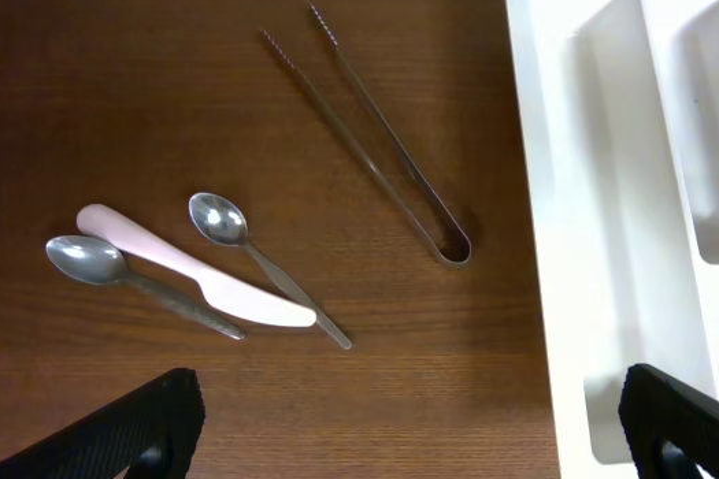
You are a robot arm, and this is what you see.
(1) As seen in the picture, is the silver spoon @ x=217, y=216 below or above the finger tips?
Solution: above
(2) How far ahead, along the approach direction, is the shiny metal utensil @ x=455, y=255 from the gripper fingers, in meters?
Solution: roughly 0.192 meters
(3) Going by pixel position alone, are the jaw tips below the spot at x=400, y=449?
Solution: no
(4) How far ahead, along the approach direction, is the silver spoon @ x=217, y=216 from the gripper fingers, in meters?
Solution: roughly 0.187 meters
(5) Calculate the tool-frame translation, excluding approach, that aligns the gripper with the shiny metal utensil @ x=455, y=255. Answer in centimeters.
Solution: right: 2.8 centimeters and down: 7.2 centimeters
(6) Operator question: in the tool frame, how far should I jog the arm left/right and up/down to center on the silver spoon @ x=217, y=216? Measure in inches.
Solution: left: 4.9 inches and down: 1.7 inches
